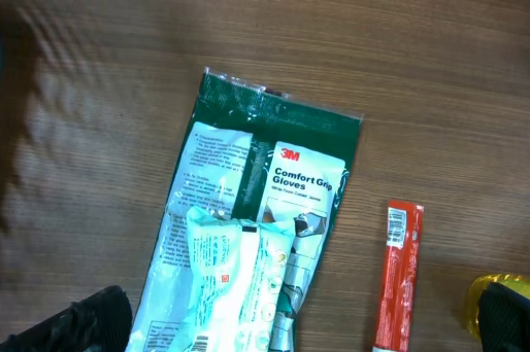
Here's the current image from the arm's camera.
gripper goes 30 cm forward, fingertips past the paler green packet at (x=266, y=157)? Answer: yes
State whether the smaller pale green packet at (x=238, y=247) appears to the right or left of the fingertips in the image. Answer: left
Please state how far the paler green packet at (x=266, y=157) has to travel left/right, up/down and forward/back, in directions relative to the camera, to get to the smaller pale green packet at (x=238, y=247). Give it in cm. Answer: left 1.6 cm / down 6.6 cm / back 3.5 cm
